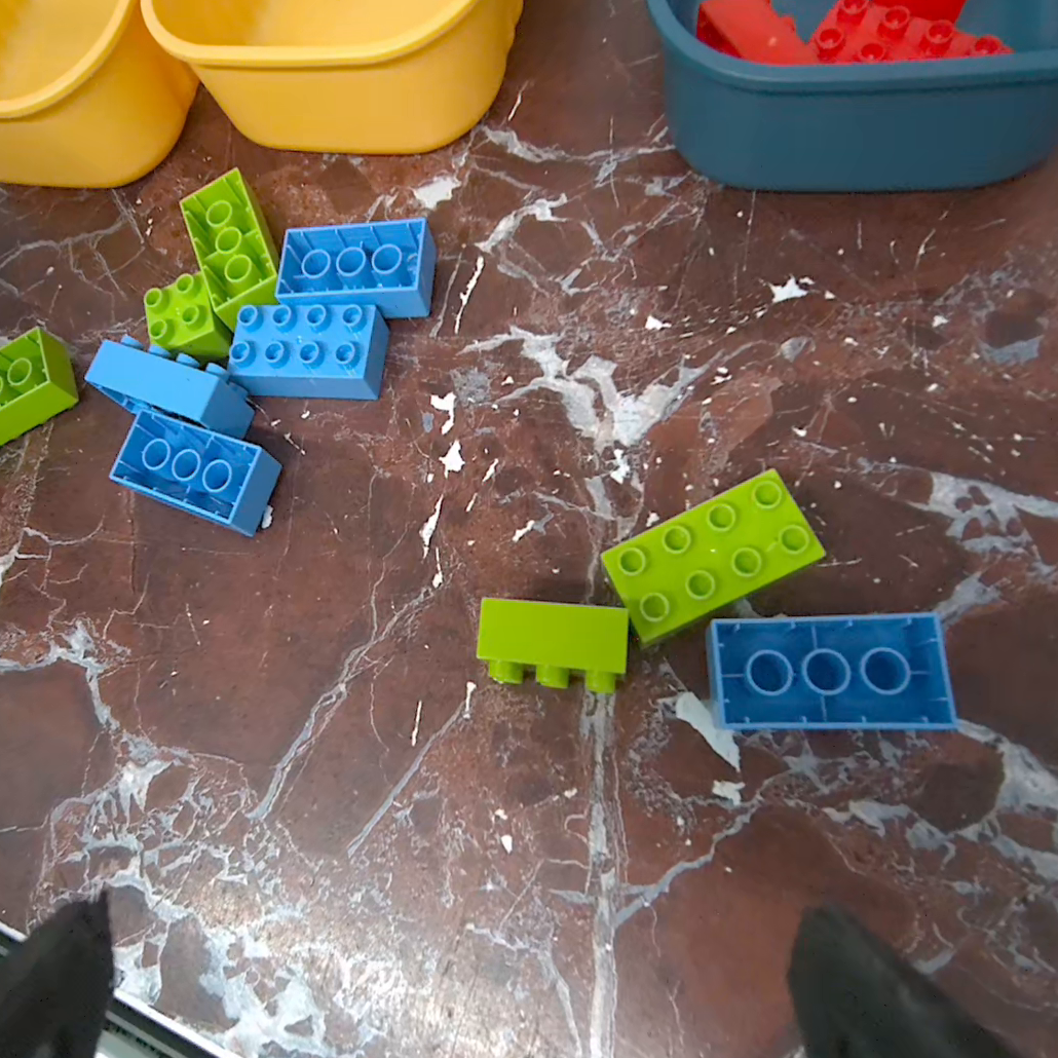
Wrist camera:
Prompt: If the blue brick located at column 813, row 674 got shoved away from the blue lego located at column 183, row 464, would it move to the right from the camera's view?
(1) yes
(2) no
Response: 1

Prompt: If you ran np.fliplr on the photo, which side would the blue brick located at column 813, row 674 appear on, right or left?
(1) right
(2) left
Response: 2

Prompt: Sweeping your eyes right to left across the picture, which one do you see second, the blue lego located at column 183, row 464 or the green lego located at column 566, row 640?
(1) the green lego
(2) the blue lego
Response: 2

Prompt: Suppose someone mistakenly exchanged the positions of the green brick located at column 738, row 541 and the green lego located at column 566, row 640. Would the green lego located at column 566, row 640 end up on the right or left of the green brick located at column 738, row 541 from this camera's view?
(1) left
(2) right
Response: 2

